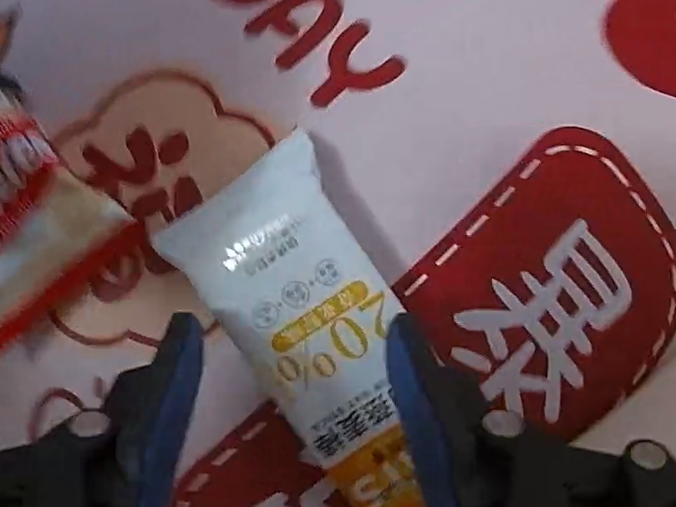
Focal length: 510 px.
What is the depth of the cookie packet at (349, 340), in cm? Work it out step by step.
Physical size ≈ 4.2 cm
Endpoints: (271, 397), (400, 304)
Apparent size = √((400 − 271)² + (397 − 304)²) = 159 px
Distance from the camera = focal length × physical size / apparent size = 510 × 4.2 / 159 = 13.5 cm
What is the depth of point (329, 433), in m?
0.126
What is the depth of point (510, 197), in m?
0.146
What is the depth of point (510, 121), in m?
0.149
